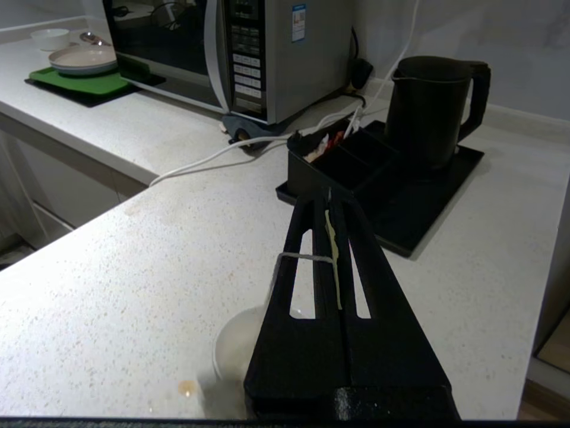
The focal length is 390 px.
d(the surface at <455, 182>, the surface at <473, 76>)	17.5 cm
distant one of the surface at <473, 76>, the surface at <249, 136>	The surface at <249, 136>
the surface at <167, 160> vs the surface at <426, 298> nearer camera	The surface at <426, 298>
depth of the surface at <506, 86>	83.4 cm
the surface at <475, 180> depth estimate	69.0 cm
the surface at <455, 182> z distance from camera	67.0 cm
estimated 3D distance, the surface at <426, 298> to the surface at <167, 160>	52.5 cm
